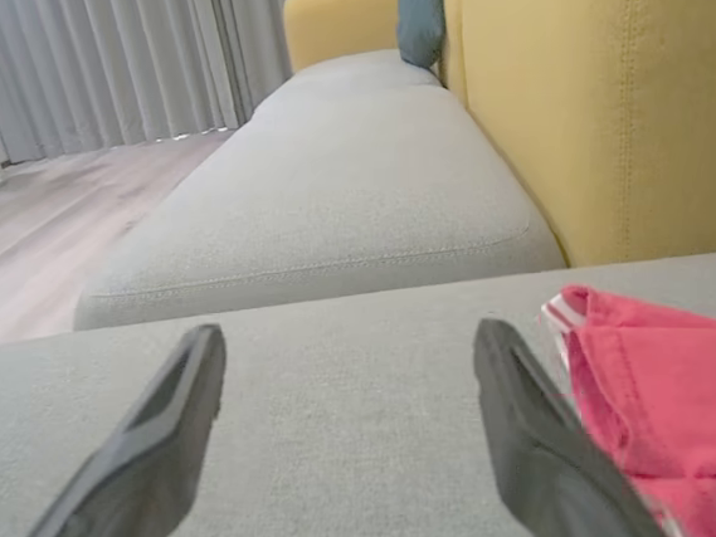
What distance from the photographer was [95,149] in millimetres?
3899

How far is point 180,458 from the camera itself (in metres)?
0.08

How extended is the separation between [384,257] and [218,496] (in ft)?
1.30

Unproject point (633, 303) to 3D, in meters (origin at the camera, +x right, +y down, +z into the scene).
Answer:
(0.131, 0.017, 0.297)

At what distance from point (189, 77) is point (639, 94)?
356.5cm

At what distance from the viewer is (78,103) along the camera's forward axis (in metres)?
3.79

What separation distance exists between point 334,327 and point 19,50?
4.07m

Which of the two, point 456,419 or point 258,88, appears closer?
point 456,419

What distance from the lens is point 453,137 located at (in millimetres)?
990

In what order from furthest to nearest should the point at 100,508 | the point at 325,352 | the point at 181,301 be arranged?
the point at 181,301
the point at 325,352
the point at 100,508

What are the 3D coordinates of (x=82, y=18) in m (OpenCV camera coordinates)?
(-1.609, -1.463, 3.612)

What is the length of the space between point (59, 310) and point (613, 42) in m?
1.43

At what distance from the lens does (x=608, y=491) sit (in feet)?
0.24

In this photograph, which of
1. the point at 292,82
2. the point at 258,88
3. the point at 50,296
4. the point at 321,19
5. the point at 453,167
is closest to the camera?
the point at 453,167

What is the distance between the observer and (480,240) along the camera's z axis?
647 mm

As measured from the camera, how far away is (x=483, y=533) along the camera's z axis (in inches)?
9.27

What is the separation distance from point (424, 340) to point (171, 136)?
3772 mm

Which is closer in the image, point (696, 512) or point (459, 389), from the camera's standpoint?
point (696, 512)

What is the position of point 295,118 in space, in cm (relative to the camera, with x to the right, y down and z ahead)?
(-13.5, -32.1, 134.1)

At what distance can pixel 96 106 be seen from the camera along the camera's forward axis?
3795 millimetres

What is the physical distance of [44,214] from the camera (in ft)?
8.27

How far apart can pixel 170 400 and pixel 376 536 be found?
179mm
